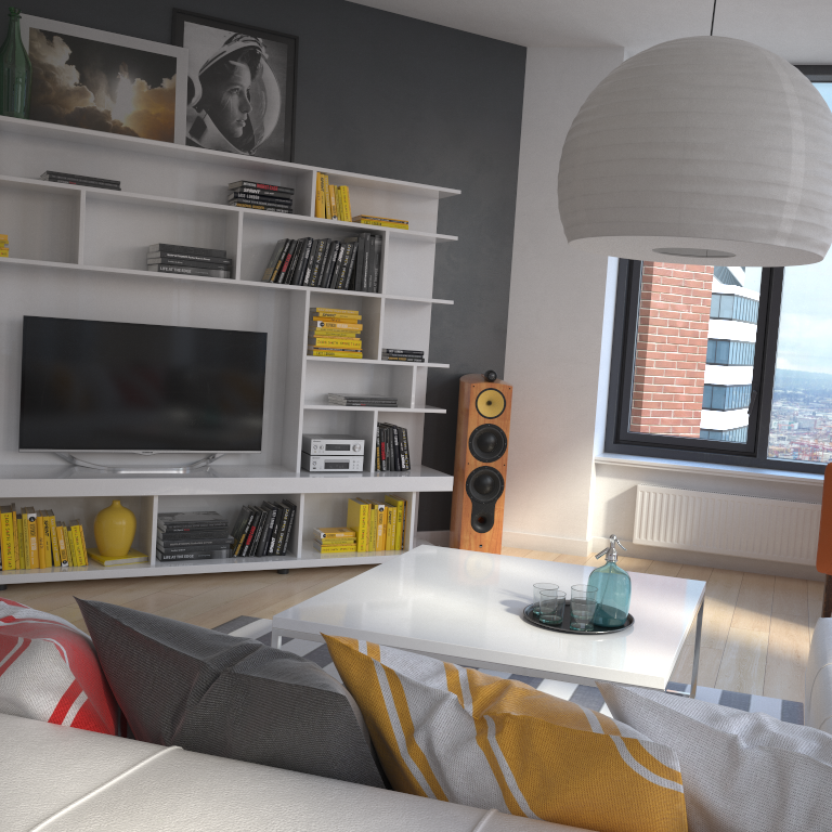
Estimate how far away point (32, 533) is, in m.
4.34
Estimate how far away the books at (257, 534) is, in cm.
489.1
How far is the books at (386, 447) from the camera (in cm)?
528.8
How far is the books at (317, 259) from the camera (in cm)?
500.0
